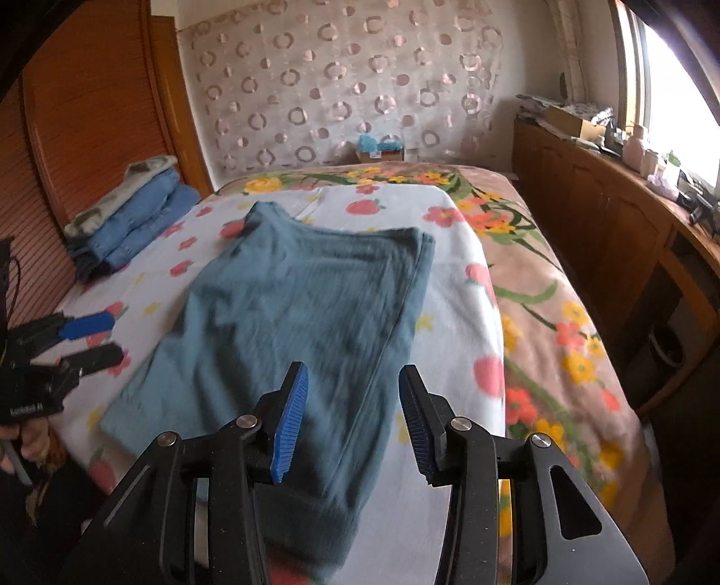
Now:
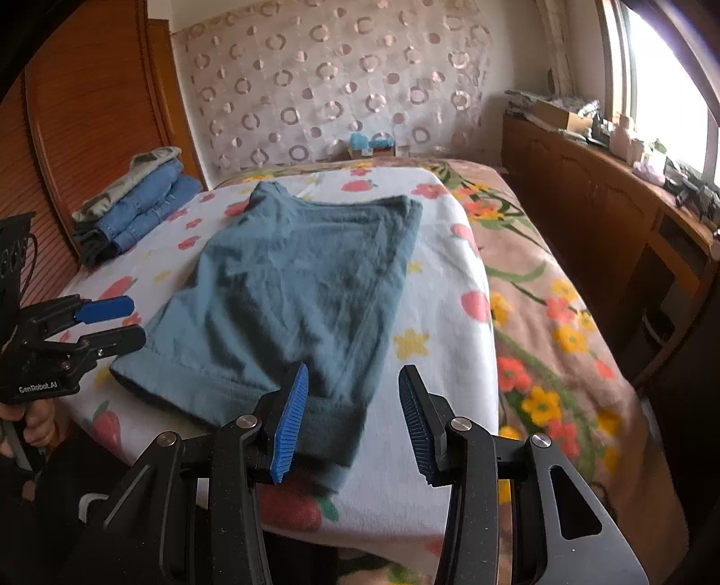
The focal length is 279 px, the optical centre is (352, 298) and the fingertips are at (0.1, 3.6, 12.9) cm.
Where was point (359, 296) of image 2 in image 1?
[360, 366]
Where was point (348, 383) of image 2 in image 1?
[343, 480]
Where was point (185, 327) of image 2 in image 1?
[173, 386]
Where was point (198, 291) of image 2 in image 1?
[186, 341]
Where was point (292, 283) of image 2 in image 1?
[286, 342]
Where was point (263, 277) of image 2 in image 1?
[253, 333]
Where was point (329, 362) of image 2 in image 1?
[324, 452]
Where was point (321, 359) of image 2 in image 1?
[315, 449]
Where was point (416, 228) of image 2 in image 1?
[428, 271]
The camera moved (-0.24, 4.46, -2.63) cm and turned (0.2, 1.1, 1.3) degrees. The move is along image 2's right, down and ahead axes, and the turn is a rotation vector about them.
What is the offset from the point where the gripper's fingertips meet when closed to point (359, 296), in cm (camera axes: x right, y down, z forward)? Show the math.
Match in image 1: (360, 366)
Lens distortion: small
Without the rotation = (360, 366) rotated by (-0.2, -1.1, -1.3) degrees = (356, 367)
Disparity in y = 367 - 296 = 71 px
Pixels from centre = 367 - 298 = 69 px
Depth = (focal length * move down - pixels from centre * move ahead) / disparity = (279 * 4.46 - 69 * (-2.63)) / 71 = (1244.34 - (-181.47)) / 71 = 1425.81 / 71 = 20.1 cm
Right of the camera = (x - centre x) * depth / focal length = (359 - 352) * 20.1 / 279 = 0.5 cm
Down from the camera = (y - centre y) * depth / focal length = (296 - 298) * 20.1 / 279 = -0.1 cm
Offset = (right, down, depth) - fingertips = (0.5, -0.1, 20.1) - (0.1, 3.6, 12.9) = (0.4, -3.7, 7.2) cm
Between the fingers? no
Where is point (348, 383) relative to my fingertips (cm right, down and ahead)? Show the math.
Match in image 1: (343, 480)
Lens distortion: too large to triangulate
Depth by eye: about 14.0 cm
Right of the camera = (x - centre x) * depth / focal length = (348 - 352) * 14.0 / 279 = -0.2 cm
Down from the camera = (y - centre y) * depth / focal length = (383 - 298) * 14.0 / 279 = 4.3 cm
Offset = (right, down, depth) - fingertips = (-0.2, 4.3, 14.0) - (0.1, 3.6, 12.9) = (-0.3, 0.7, 1.1) cm
Between the fingers? maybe
